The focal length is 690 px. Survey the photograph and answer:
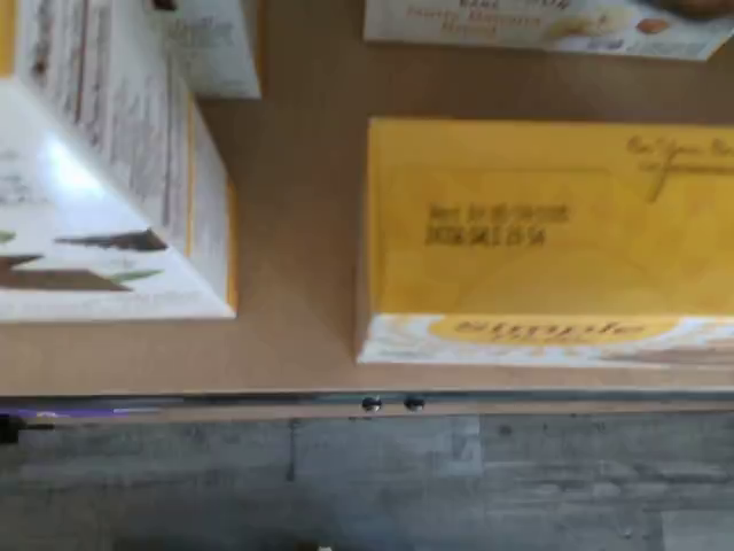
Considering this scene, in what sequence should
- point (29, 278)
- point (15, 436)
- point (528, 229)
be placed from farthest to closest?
point (15, 436)
point (29, 278)
point (528, 229)

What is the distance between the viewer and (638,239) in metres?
0.16

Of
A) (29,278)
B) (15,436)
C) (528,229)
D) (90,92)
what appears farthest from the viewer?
(15,436)

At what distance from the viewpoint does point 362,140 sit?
296 mm

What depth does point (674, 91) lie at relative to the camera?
31.1 centimetres

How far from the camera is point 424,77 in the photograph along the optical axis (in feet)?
1.00

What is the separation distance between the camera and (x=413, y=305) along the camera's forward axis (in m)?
0.15

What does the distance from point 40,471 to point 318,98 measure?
2.827 feet

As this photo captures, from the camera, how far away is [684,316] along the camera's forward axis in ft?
0.52

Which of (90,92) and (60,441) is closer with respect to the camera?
(90,92)

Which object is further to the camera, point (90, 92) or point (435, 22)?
point (435, 22)

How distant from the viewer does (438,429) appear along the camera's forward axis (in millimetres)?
996

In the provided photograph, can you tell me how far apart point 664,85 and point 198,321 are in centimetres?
22.8

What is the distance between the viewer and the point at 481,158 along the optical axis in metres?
0.15

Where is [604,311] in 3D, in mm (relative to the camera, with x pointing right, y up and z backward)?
(51, -5, -155)

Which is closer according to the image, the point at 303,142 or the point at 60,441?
the point at 303,142

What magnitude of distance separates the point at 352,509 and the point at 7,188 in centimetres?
90.6

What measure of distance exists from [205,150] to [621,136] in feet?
0.41

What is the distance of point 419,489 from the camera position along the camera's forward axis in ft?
3.21

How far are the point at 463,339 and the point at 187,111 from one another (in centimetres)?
9.8

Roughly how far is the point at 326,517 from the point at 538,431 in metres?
0.33

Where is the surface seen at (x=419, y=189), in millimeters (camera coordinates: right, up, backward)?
(9, 22, -152)

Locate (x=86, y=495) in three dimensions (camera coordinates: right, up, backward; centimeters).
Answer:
(-39.9, -28.4, -95.8)
